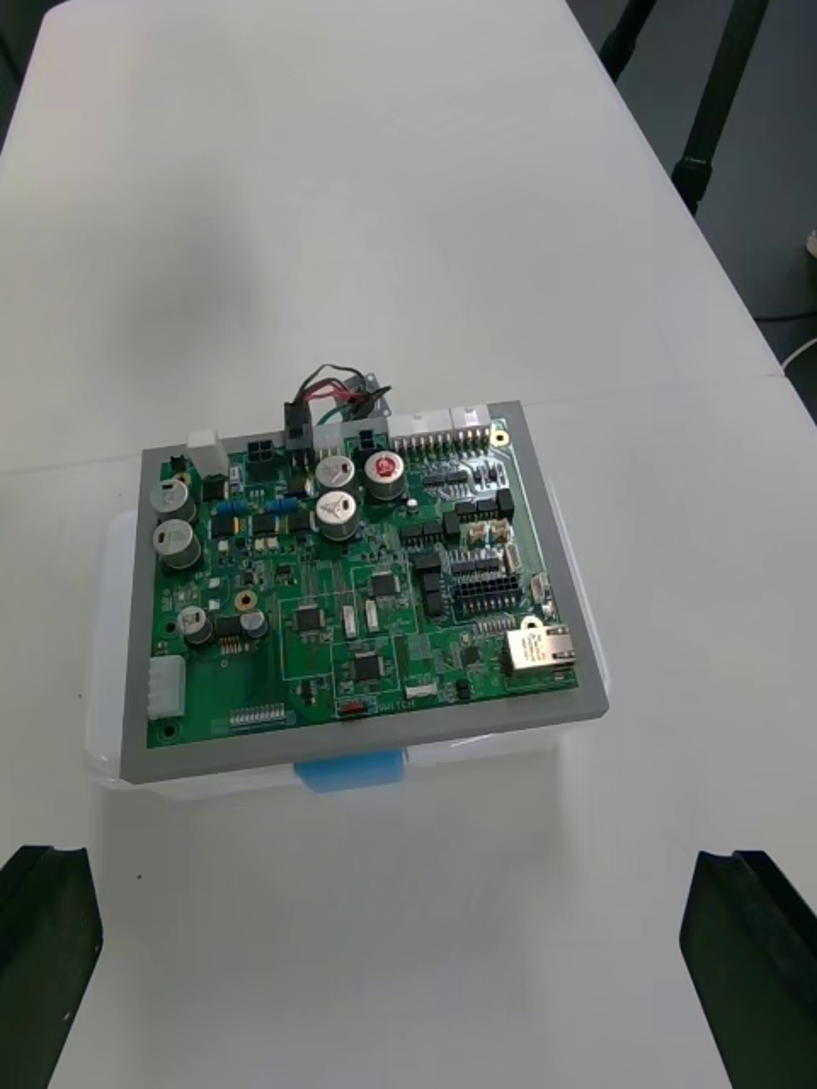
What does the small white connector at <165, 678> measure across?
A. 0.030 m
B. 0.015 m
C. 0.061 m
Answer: B. 0.015 m
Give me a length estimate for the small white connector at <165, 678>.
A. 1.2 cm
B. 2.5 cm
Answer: B. 2.5 cm
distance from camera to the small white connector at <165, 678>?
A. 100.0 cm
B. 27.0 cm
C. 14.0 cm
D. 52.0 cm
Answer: B. 27.0 cm
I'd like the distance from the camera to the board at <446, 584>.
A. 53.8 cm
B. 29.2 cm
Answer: B. 29.2 cm
